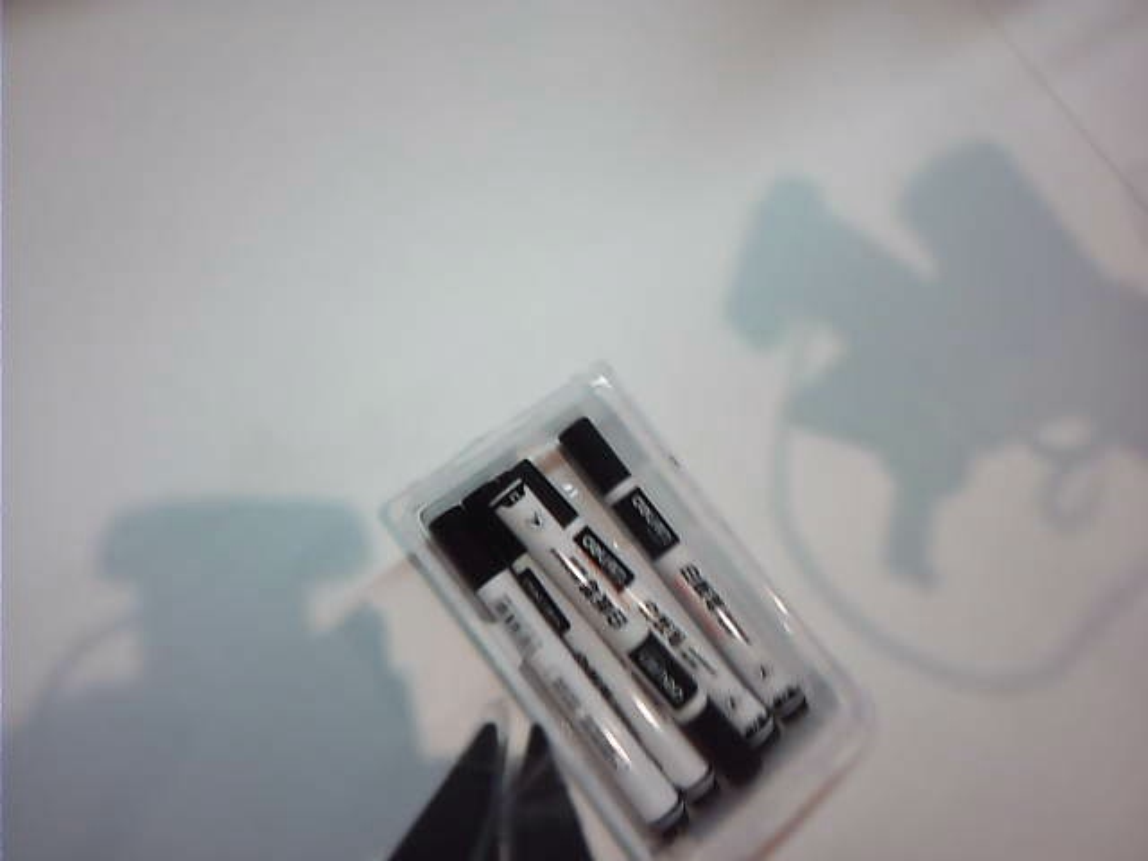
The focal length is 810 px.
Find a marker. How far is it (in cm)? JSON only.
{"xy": [587, 449], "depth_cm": 32.4}
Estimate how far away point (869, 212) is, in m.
0.40
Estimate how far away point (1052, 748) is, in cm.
34.1
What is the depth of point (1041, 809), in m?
0.33
